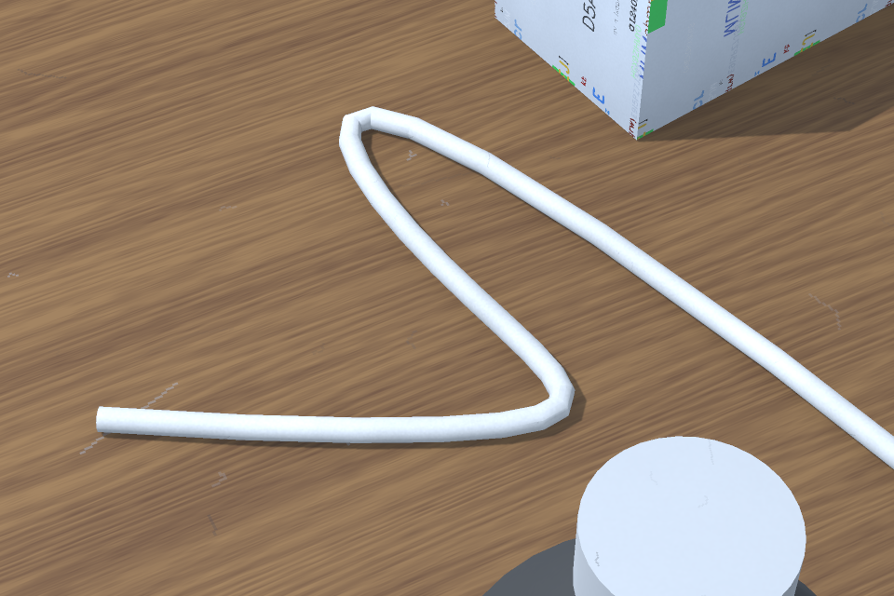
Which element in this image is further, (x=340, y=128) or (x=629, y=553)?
(x=340, y=128)

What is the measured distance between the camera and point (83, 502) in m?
0.444

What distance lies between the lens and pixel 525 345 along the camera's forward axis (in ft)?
1.536

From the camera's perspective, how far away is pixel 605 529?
0.239 metres

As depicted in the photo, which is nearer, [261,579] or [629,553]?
[629,553]

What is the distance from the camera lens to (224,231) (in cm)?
50.4

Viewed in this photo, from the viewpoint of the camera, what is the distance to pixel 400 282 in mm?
491

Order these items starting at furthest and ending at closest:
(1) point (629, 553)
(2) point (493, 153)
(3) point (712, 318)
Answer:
(2) point (493, 153)
(3) point (712, 318)
(1) point (629, 553)

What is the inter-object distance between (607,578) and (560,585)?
2.9 cm

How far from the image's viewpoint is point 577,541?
24.0cm

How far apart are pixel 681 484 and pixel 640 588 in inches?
0.69

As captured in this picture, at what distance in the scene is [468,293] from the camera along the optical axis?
0.480 meters

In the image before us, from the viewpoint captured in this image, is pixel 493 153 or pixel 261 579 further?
pixel 493 153

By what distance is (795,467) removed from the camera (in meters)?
0.450

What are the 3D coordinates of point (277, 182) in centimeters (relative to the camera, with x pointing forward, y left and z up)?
(51.7, 4.8, 3.3)

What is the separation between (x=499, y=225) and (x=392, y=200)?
0.031 metres

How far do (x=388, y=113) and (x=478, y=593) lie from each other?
0.160 m

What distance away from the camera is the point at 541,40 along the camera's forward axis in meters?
0.546

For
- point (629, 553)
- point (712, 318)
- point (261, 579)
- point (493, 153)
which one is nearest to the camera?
point (629, 553)

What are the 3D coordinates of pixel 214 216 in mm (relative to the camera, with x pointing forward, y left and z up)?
(508, 65, 23)

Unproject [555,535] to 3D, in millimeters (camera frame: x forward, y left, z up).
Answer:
(437, -26, -57)

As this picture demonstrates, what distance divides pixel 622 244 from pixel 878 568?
114 mm

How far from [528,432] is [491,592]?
167 millimetres
